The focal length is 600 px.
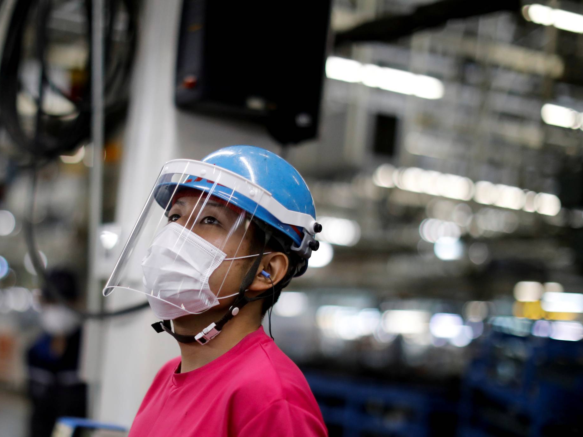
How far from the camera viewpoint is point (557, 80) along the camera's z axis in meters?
8.41

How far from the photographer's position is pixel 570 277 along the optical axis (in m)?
19.3

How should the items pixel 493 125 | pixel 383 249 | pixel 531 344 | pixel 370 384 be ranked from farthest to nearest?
1. pixel 383 249
2. pixel 493 125
3. pixel 370 384
4. pixel 531 344

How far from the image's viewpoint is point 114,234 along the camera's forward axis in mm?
2850

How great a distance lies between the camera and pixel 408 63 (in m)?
9.23

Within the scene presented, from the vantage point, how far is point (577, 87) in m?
8.65

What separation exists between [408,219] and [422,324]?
9.81 metres

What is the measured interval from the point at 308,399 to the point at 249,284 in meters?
0.31

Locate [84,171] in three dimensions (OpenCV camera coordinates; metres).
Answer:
(-2.27, -0.52, 6.63)

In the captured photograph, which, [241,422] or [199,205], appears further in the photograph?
[199,205]

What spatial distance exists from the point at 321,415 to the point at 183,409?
32 cm

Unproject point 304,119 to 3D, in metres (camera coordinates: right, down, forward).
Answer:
(0.06, -0.46, 2.82)

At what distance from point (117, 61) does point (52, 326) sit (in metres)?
2.61

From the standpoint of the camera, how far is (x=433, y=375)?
8.41m

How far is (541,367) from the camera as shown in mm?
5854

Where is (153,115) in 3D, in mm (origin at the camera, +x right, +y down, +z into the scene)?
(-642, -478, 2799)

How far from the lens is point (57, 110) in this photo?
18.9 ft

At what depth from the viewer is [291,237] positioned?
5.00ft

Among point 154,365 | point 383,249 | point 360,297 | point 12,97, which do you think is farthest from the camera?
point 360,297

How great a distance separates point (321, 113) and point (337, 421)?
5.80 m

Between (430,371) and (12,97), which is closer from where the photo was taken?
(12,97)

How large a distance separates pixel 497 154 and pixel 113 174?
10.6 meters
